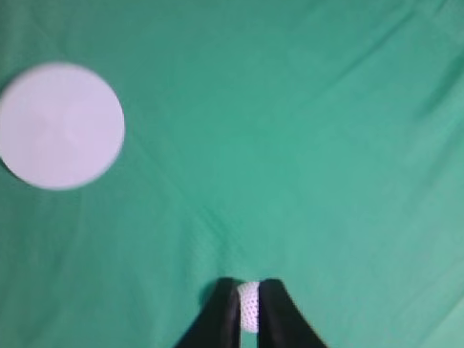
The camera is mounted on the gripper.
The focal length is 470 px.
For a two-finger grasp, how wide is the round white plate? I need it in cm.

12.2 centimeters

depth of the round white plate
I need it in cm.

45.9 centimeters

